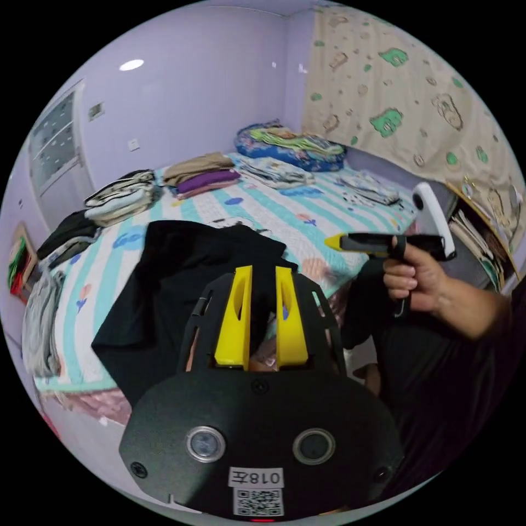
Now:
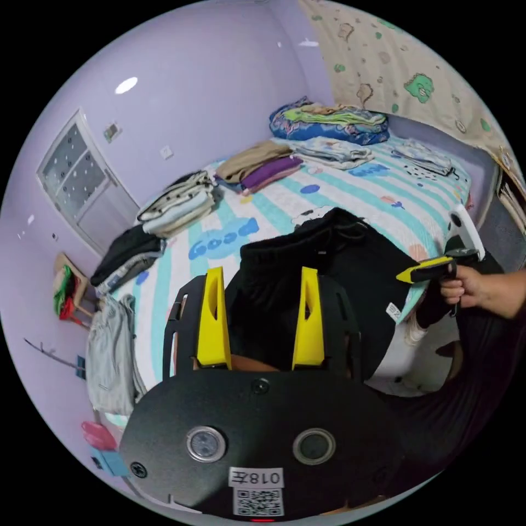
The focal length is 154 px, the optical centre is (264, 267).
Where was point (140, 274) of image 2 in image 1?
[75, 255]
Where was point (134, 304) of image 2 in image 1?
[64, 280]
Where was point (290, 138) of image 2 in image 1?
[247, 155]
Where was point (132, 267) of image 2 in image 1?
[70, 247]
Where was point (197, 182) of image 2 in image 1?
[139, 180]
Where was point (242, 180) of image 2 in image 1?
[178, 184]
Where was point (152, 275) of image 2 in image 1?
[82, 257]
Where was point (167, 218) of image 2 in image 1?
[106, 208]
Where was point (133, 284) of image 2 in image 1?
[68, 263]
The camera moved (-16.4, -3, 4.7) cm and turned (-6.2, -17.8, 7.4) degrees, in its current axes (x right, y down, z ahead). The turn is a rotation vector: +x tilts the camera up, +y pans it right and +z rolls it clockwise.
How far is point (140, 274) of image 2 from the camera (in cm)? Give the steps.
Match in image 1: (75, 255)
Lens distortion: too large to triangulate
Depth ≈ 54.5 cm
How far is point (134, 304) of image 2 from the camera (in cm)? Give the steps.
Match in image 1: (64, 280)
Lens distortion: too large to triangulate
Depth ≈ 44.6 cm
